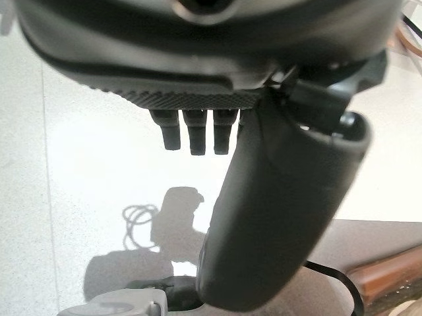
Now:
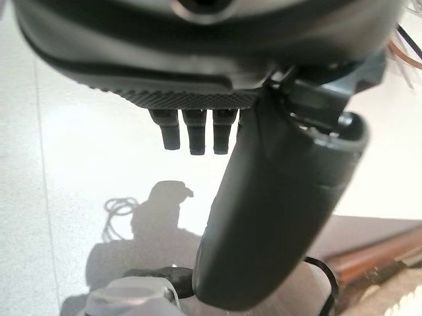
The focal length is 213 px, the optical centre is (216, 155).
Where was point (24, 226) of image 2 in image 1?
[26, 233]
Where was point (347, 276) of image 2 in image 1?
[373, 290]
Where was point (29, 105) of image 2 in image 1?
[35, 113]
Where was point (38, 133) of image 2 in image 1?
[43, 139]
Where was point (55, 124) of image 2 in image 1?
[60, 130]
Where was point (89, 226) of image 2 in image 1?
[91, 233]
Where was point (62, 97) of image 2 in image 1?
[67, 104]
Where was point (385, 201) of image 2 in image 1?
[411, 206]
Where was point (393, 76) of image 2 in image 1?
[413, 72]
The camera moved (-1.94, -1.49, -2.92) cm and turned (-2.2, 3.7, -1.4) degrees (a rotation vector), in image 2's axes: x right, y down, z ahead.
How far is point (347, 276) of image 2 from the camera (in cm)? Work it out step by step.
Match in image 1: (373, 290)
Lens distortion: small
Corrected for the turn = (373, 290) rotated by (2.2, -3.7, 1.4) degrees = (347, 277)
Disparity in y = 277 − 276 = 1 px, too small to triangulate
Depth ≈ 29.9 cm
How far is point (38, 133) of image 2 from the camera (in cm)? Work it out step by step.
Match in image 1: (43, 139)
Lens distortion: small
Corrected for the turn = (43, 139) rotated by (2.2, -3.7, 1.4) degrees = (19, 125)
Disparity in x = 19 − 38 = -19 px
Pixels from centre = 19 − 216 = -197 px
Depth = (focal length × move right − pixels from centre × move ahead) / disparity = (213 × (-1.94) − (-197) × (-2.92)) / (-19) = (-413.22 − 575.24) / (-19) = -988.46 / (-19) = 52.0 cm
